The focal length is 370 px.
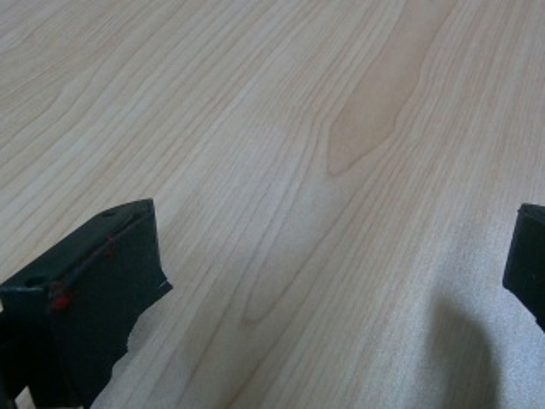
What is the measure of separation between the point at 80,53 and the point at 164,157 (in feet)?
0.289

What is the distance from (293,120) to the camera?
0.149 metres

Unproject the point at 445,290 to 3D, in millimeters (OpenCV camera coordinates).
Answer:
(51, 26, 106)

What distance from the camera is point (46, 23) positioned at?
0.206m

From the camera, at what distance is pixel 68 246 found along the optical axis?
70mm

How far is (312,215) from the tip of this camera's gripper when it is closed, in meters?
0.013

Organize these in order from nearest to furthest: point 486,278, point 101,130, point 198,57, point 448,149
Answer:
point 486,278, point 448,149, point 101,130, point 198,57

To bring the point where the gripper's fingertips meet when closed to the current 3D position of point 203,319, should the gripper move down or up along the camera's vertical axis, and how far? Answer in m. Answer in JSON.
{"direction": "down", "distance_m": 0.026}

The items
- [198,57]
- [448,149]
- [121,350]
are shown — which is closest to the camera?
[121,350]

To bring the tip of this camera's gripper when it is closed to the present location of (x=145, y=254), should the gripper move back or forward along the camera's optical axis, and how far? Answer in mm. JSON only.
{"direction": "back", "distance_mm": 26}

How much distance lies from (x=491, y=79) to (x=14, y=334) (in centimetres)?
17.8

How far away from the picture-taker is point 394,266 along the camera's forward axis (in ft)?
0.366

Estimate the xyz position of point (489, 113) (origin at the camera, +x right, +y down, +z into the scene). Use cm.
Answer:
(8.7, -3.6, 14.1)

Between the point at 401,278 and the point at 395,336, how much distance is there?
0.017 m

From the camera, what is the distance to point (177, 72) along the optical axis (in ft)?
0.567

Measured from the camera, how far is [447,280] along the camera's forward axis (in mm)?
107

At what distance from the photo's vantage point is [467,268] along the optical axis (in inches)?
4.28

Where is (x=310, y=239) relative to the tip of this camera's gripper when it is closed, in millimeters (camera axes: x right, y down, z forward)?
(-5, 4, 7)

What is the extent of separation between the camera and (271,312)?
0.355 feet

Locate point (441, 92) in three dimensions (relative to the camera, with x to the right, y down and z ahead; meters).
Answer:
(0.071, -0.047, 0.150)

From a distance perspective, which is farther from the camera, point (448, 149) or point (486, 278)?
point (448, 149)

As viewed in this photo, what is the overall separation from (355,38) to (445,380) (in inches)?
5.90

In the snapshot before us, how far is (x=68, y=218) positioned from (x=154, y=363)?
63 millimetres

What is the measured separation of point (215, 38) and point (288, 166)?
0.090 meters

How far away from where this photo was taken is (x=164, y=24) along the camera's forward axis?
19.5 cm

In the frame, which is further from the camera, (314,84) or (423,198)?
(314,84)

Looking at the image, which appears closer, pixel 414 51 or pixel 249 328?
pixel 249 328
